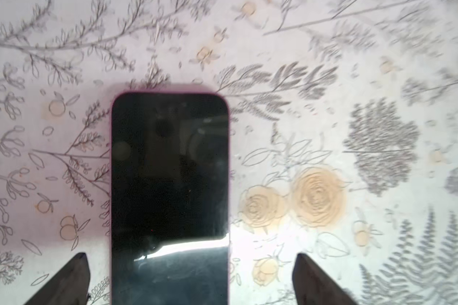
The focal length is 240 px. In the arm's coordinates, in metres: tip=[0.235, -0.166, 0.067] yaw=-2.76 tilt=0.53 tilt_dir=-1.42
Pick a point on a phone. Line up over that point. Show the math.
Phone: pixel (169, 244)
Where the gripper would land: (178, 221)
Offset right in the picture ~ -0.005 m
Offset up in the picture ~ -0.012 m
Picture right, in the arm's axes = (cos(yaw), sin(yaw)) = (cos(-2.76), sin(-2.76)) = (-0.928, -0.372)
Picture up, in the arm's axes = (-sin(yaw), cos(yaw)) = (0.372, -0.928)
Move = offset right * picture right + offset up * picture up = -0.005 * (-0.928, -0.372) + (-0.012) * (0.372, -0.928) = (0.000, 0.013) m
New position = tip + move = (0.235, -0.166) + (0.000, 0.013) = (0.235, -0.153) m
Length of the move = sqrt(0.000**2 + 0.013**2) = 0.013 m
Lined up already (within 0.02 m)? 0.013 < 0.02, so yes
